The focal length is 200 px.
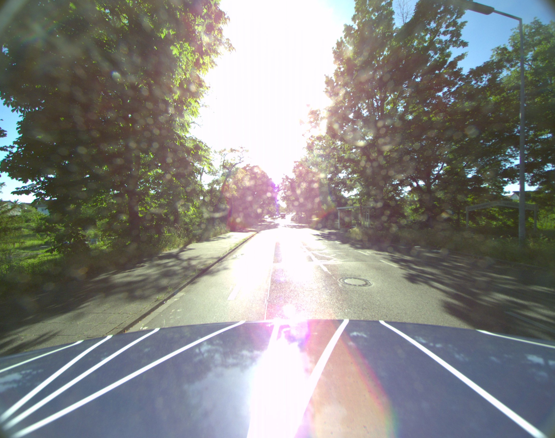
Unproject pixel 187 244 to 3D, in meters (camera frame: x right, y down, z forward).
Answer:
(-5.08, 1.47, 11.43)

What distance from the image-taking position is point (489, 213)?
707 inches

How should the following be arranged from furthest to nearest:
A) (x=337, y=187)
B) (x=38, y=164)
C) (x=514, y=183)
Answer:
(x=337, y=187) → (x=514, y=183) → (x=38, y=164)

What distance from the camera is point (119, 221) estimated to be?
1010cm

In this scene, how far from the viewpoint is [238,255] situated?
9.14 metres

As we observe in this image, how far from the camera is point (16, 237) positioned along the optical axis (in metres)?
8.44

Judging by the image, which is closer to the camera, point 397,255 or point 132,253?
point 132,253

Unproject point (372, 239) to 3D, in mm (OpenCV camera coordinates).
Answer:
(5747, 1220, 12073)

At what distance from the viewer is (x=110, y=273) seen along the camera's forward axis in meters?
5.95

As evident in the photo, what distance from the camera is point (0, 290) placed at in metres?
3.91

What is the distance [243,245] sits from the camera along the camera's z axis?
1216 cm

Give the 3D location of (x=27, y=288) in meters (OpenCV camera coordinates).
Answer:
(-5.27, 1.47, 4.28)

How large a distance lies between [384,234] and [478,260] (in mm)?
4934

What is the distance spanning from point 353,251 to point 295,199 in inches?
1532

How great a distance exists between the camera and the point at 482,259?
261 inches

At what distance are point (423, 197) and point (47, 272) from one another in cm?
2863

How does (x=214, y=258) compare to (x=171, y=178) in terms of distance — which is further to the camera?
(x=171, y=178)

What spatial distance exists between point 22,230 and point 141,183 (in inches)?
192

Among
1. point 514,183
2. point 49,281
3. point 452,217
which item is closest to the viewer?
point 49,281

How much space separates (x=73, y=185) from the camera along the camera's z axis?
7.04 meters

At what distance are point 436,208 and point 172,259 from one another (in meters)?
26.3

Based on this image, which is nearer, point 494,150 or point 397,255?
point 397,255

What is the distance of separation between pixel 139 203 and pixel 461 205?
105 feet
